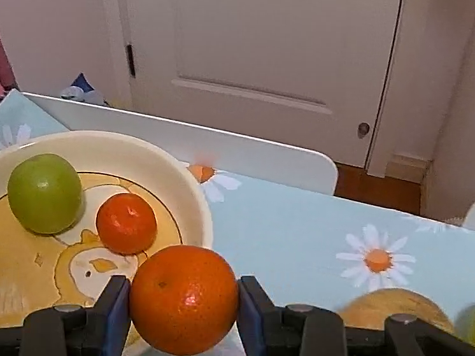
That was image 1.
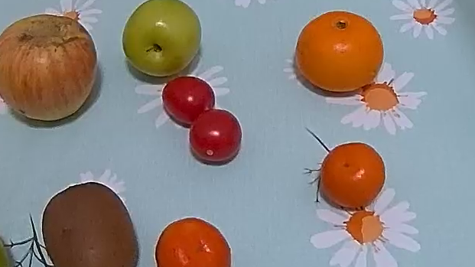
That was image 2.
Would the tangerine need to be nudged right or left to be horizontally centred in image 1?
right
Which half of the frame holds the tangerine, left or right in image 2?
right
